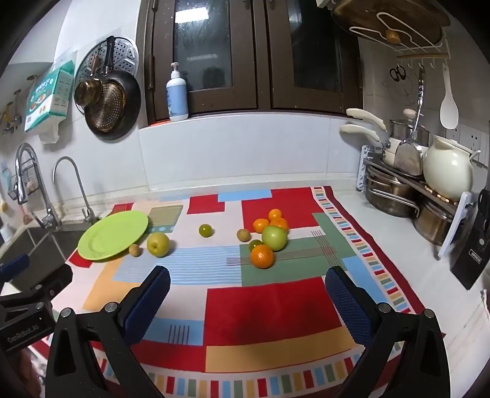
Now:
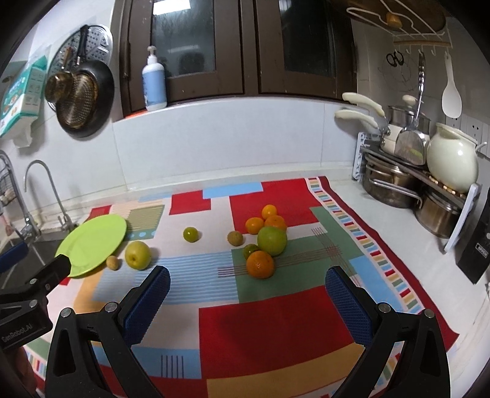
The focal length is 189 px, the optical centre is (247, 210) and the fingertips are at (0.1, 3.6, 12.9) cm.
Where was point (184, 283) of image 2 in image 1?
[197, 268]
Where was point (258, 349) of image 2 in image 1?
[254, 324]
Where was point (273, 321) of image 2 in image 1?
[269, 302]
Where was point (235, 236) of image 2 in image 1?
[243, 233]
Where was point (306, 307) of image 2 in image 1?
[299, 293]
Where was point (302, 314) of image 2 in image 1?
[295, 299]
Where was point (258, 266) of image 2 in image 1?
[260, 257]
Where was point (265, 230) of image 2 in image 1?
[269, 228]
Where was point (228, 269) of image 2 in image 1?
[235, 259]
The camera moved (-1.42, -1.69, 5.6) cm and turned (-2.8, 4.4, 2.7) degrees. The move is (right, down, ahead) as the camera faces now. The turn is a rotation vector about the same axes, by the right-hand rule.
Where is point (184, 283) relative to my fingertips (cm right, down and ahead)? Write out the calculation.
In image 1: (197, 268)
Lens distortion: too large to triangulate
Depth by eye ≈ 26.2 cm
Right of the camera ≈ -9.6 cm
Down from the camera ≈ 11.1 cm
Offset = (right, down, depth) - fingertips = (-9.6, 11.1, 26.2) - (0.1, 3.6, 12.9) = (-9.7, 7.5, 13.3) cm
Between the fingers? no
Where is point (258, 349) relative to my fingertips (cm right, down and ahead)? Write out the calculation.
In image 1: (254, 324)
Lens distortion: too large to triangulate
Depth by eye ≈ 17.4 cm
Right of the camera ≈ 1.2 cm
Down from the camera ≈ 15.9 cm
Offset = (right, down, depth) - fingertips = (1.2, 15.9, 17.4) - (0.1, 3.6, 12.9) = (1.1, 12.3, 4.5) cm
Between the fingers? no
